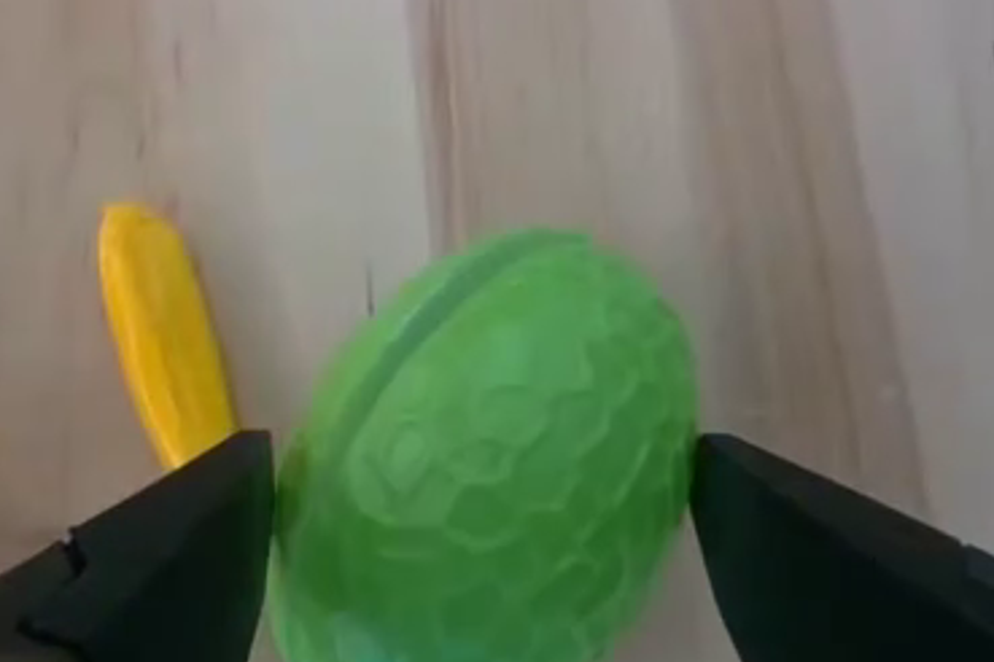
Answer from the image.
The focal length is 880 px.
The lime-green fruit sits 1 cm from the gripper's fingertips.
